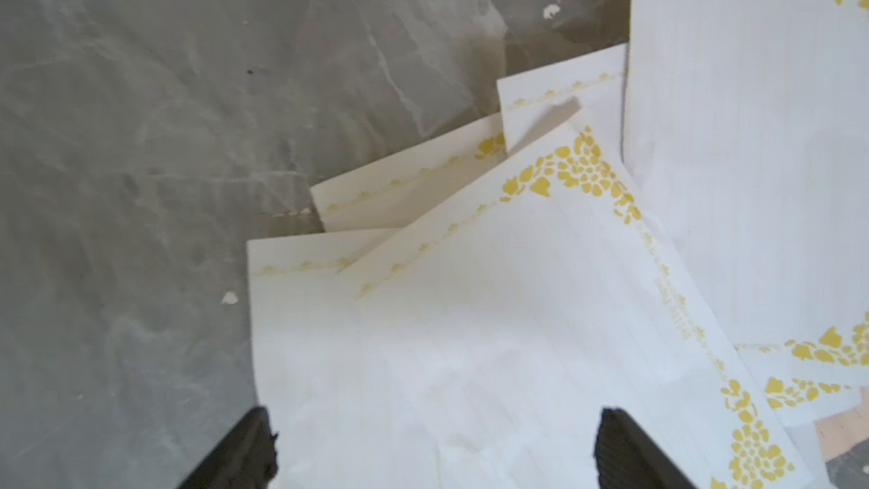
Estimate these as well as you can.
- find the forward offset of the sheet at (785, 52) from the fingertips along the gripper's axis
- 0.101 metres
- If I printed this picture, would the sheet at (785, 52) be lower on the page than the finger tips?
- No
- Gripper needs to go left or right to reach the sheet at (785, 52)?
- Right
